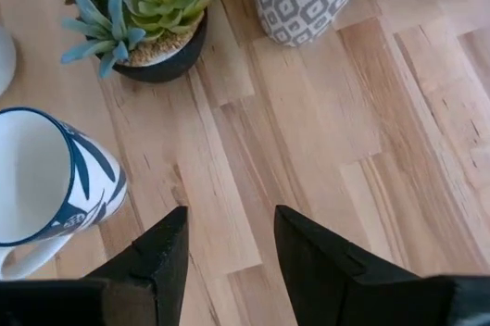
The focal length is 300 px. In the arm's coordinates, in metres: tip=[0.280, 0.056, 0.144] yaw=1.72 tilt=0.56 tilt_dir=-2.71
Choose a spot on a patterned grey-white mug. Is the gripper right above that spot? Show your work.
Patterned grey-white mug: at (298, 17)
Going straight down, the gripper lands at: (249, 220)
Offset right in the picture ~ 0.041 m
Offset up in the picture ~ 0.149 m
Picture right, in the arm's axes = (cos(yaw), sin(yaw)) = (cos(1.72), sin(1.72)) = (-0.149, 0.989)
Picture up, in the arm's axes = (-sin(yaw), cos(yaw)) = (-0.989, -0.149)
Move = offset right * picture right + offset up * picture up = 0.041 * (-0.149, 0.989) + 0.149 * (-0.989, -0.149) = (-0.153, 0.018) m
Target = tip + move = (0.280, 0.056) + (-0.153, 0.018) = (0.127, 0.074) m
Distance to move = sqrt((-0.153)**2 + 0.018**2) = 0.154 m
Lined up (within 0.02 m)? 0.154 >= 0.02, so no
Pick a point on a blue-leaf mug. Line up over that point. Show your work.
Blue-leaf mug: at (34, 189)
Going straight down, the gripper lands at: (249, 220)
Offset right in the picture ~ -0.154 m
Offset up in the picture ~ 0.021 m
Picture right, in the arm's axes = (cos(yaw), sin(yaw)) = (cos(1.72), sin(1.72)) = (-0.149, 0.989)
Picture up, in the arm's axes = (-sin(yaw), cos(yaw)) = (-0.989, -0.149)
Move = offset right * picture right + offset up * picture up = -0.154 * (-0.149, 0.989) + 0.021 * (-0.989, -0.149) = (0.002, -0.155) m
Target = tip + move = (0.280, 0.056) + (0.002, -0.155) = (0.282, -0.099) m
Distance to move = sqrt(0.002**2 + (-0.155)**2) = 0.155 m
Lined up to begin with (within 0.02 m)? 0.155 >= 0.02, so no
